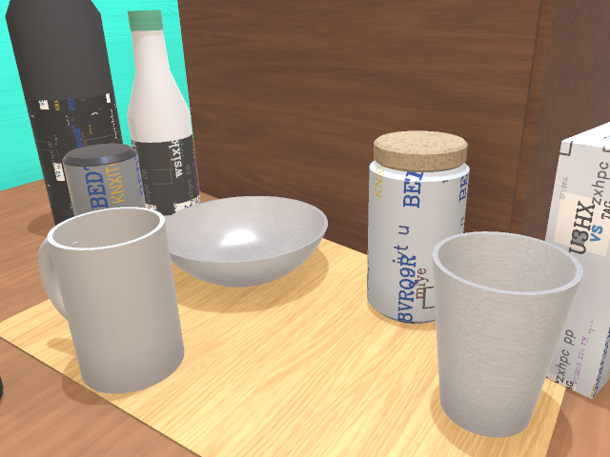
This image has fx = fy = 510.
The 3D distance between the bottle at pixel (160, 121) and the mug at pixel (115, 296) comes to 226 millimetres.
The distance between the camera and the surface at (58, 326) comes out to 405 millimetres.
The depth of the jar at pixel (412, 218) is 354 millimetres.
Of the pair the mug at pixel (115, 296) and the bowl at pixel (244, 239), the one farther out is the bowl.
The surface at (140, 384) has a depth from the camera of 331 millimetres.
